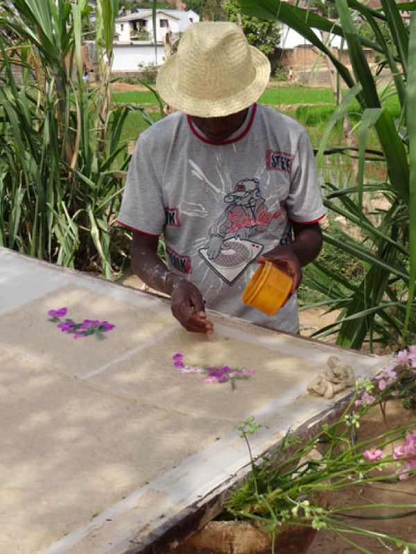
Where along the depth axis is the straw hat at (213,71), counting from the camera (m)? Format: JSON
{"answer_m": 3.00}
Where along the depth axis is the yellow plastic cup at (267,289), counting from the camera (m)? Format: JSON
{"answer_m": 2.86}
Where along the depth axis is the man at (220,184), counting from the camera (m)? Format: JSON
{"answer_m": 3.15}
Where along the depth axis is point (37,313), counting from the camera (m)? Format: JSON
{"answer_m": 3.10}
